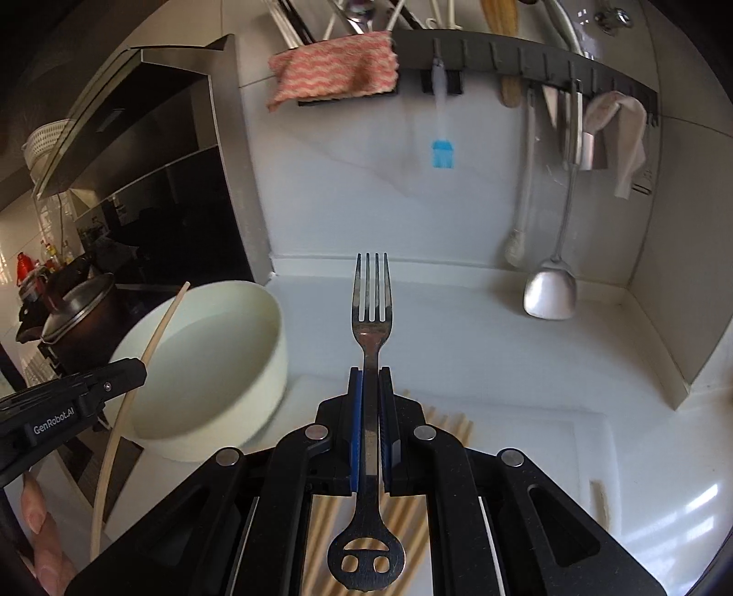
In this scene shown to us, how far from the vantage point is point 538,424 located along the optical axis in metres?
0.25

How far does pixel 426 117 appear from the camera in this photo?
33.9 centimetres

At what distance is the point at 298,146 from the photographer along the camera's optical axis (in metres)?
0.41

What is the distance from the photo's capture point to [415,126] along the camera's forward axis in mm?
352

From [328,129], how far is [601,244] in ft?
1.68

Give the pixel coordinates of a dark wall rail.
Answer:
(527,51)

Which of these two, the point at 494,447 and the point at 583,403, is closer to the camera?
the point at 494,447

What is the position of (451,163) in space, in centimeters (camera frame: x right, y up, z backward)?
(10.9, 19.6, -32.3)

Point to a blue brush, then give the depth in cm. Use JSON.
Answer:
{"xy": [442, 151], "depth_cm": 31.4}

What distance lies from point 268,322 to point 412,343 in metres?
0.21

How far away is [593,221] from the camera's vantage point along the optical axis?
351 mm

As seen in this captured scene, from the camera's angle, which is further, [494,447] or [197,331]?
[197,331]

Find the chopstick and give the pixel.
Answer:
(156, 335)

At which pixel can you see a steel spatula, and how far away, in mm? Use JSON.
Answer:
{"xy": [550, 289], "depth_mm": 362}

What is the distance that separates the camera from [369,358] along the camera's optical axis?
13.2cm

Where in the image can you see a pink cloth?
(335, 69)

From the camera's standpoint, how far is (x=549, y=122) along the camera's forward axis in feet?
0.93

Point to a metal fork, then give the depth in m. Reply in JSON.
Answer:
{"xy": [372, 333], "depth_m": 0.148}

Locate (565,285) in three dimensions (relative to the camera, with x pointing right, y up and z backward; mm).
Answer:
(300, 41, -354)

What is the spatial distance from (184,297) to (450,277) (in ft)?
1.50

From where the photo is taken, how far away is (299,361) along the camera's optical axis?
1.207 ft

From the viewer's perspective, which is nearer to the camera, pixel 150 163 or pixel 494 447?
pixel 494 447
